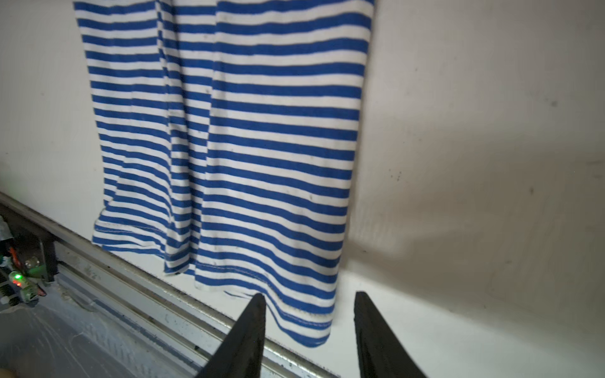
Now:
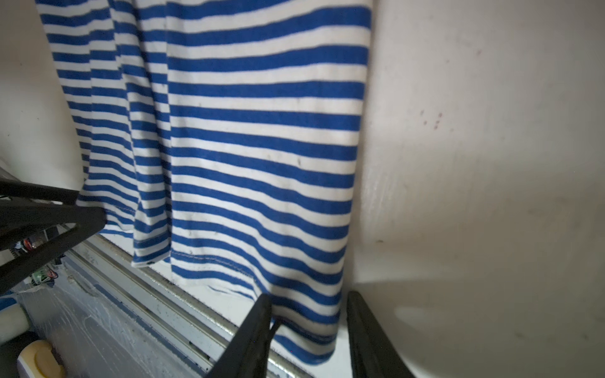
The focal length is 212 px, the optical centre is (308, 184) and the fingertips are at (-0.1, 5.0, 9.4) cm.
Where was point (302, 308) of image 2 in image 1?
[306, 304]
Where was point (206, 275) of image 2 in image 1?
[226, 282]
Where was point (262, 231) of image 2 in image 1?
[278, 245]
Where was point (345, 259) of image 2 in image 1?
[340, 264]
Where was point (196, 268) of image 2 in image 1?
[218, 277]
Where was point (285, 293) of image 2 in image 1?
[293, 293]
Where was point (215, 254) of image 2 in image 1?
[234, 264]
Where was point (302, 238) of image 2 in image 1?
[310, 250]
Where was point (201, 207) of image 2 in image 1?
[226, 227]
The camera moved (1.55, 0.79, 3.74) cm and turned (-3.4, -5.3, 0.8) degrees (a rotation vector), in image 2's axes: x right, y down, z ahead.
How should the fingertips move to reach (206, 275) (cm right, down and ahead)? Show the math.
Match in image 1: (226, 282)
Lens distortion: small
Without the rotation = (226, 282) rotated by (3.4, 5.3, -0.8) degrees = (251, 265)
Parallax in x = 251 - 206 = 45 px
Pixels from centre = 251 - 308 = -57 px
Depth = (focal length × move right - pixels from centre × move ahead) / parallax = (212 × 1.55 - (-57) × 3.74) / 45 = (328.6 - (-213.18)) / 45 = 541.78 / 45 = 12.0 cm
Right of the camera ≈ -5.8 cm
Down from the camera ≈ 4.9 cm
Offset = (right, down, depth) - fingertips = (-5.8, 4.9, 12.0) - (-0.1, 5.0, 9.4) = (-5.7, -0.1, 2.6) cm
Is that point where the fingertips would close? no
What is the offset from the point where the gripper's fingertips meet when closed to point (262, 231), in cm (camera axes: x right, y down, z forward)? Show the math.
Match in image 1: (278, 245)
Lens distortion: small
Without the rotation = (278, 245) rotated by (3.4, 5.3, -0.8) degrees = (299, 231)
Parallax in x = 299 - 262 = 37 px
Pixels from centre = 299 - 308 = -9 px
Depth = (focal length × move right - pixels from centre × move ahead) / parallax = (212 × 1.55 - (-9) × 3.74) / 37 = (328.6 - (-33.66)) / 37 = 362.26 / 37 = 9.8 cm
Right of the camera ≈ -2.1 cm
Down from the camera ≈ 2.0 cm
Offset = (right, down, depth) - fingertips = (-2.1, 2.0, 9.8) - (-0.1, 5.0, 9.4) = (-2.0, -3.0, 0.4) cm
Is that point where the fingertips would close? no
